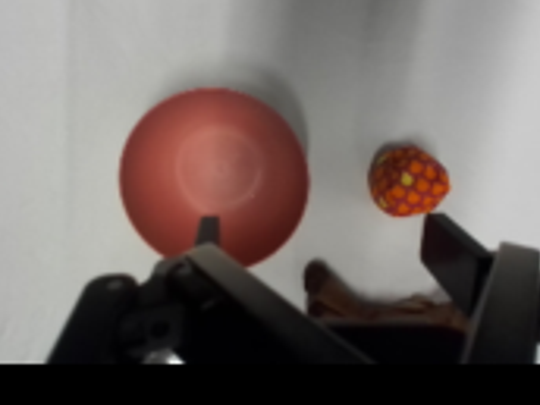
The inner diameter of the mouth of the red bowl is 164mm.
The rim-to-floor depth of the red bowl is 54mm.
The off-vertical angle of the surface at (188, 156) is 85°.
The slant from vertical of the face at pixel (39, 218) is 90°.
